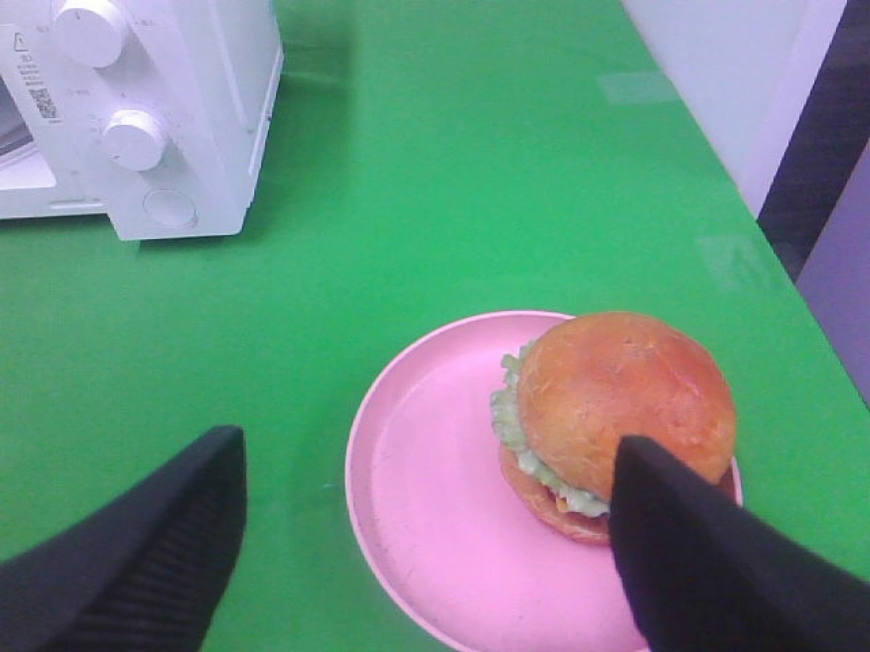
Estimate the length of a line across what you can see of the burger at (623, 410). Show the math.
Actual size ≈ 12.3 cm
Edge pixels: (503, 473), (716, 363)
Size in pixels = √((716 - 503)² + (473 - 363)²) = 240 px
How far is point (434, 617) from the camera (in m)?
0.34
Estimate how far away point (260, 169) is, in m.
0.57
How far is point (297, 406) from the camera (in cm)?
43.0
